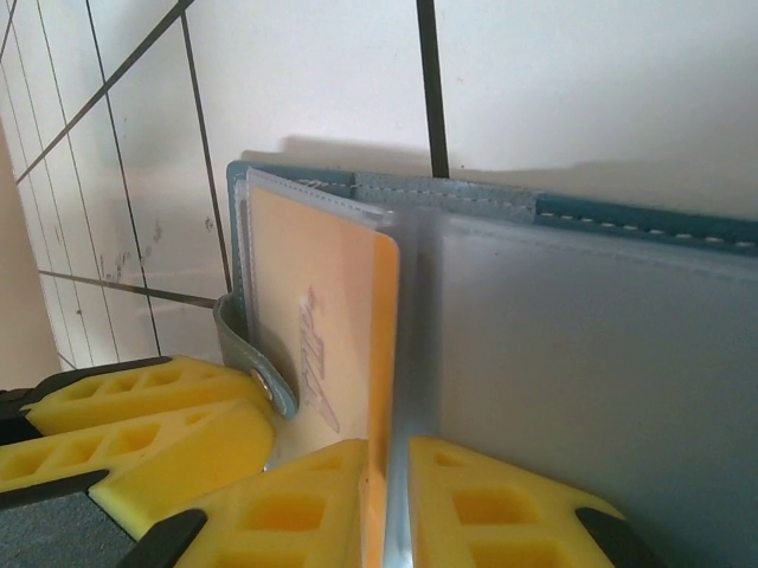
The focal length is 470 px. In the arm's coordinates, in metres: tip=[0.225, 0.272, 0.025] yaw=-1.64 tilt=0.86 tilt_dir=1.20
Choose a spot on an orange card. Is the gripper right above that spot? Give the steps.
Orange card: at (314, 284)
Where the gripper would land: (393, 459)
Offset right in the picture: about -0.024 m
Offset up in the picture: about 0.032 m
Picture right, in the arm's axes = (cos(yaw), sin(yaw)) = (cos(-1.64), sin(-1.64)) = (-0.069, -0.998)
Picture up, in the arm's axes = (-sin(yaw), cos(yaw)) = (0.998, -0.069)
Move = offset right * picture right + offset up * picture up = -0.024 * (-0.069, -0.998) + 0.032 * (0.998, -0.069) = (0.034, 0.022) m
Target = tip + move = (0.225, 0.272) + (0.034, 0.022) = (0.259, 0.294) m
Distance to move = sqrt(0.034^2 + 0.022^2) = 0.040 m
Lined up (within 0.02 m)? 0.040 >= 0.02, so no
